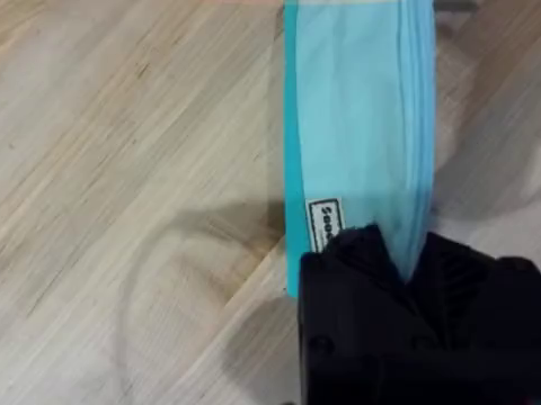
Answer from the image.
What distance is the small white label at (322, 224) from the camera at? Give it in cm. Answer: ~20.3 centimetres
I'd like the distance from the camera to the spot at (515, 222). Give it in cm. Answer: ~25.7 centimetres
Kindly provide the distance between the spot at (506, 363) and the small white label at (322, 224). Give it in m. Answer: ~0.112 metres
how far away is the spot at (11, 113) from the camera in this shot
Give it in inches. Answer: ~11.4 inches
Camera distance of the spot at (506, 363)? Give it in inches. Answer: ~3.9 inches
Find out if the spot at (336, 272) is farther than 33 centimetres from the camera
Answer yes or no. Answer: no
